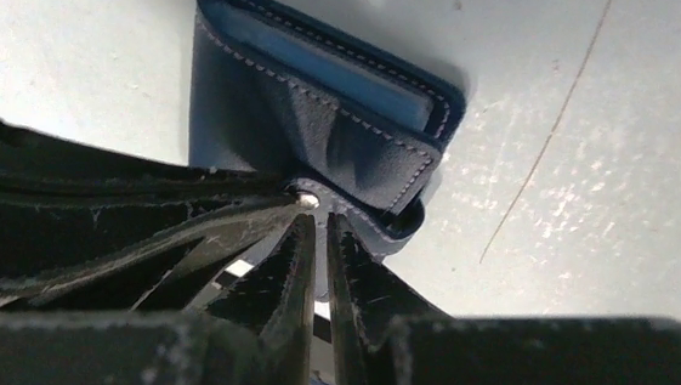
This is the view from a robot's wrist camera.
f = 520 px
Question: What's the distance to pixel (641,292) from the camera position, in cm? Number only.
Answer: 15.3

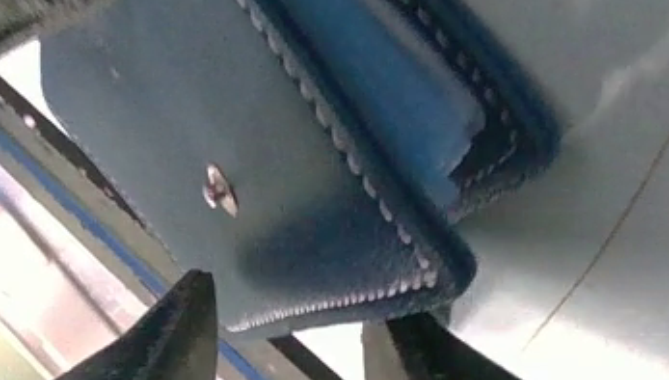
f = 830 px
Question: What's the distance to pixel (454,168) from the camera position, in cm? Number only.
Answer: 9.1

